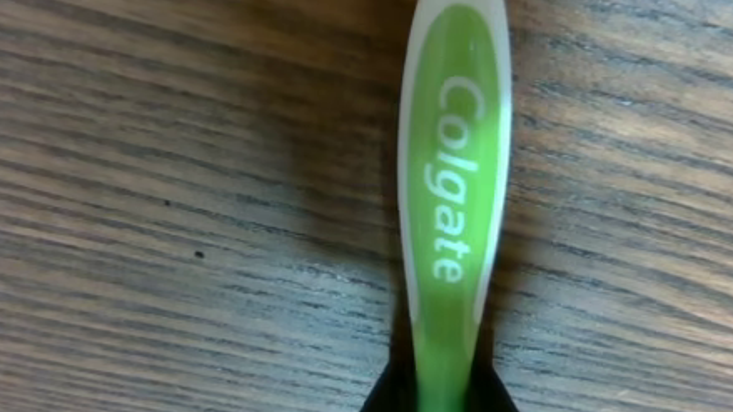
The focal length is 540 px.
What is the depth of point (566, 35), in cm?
6.5
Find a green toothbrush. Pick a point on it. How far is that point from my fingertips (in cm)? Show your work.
Where the fingertips would meet: pixel (440, 383), depth ≈ 9.5 cm
Green toothbrush: pixel (456, 70), depth ≈ 6.3 cm
Forward = object depth - fingertip depth = 6.3 - 9.5 = -3.2 cm
Right of the fingertips ≈ 0.2 cm
Down from the fingertips ≈ -4.8 cm
Distance = sqrt(forward^2 + right^2 + down^2) = sqrt((-3.2)^2 + 0.2^2 + (-4.8)^2) = 5.8 cm
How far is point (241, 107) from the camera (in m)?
0.072
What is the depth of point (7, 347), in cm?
9.7
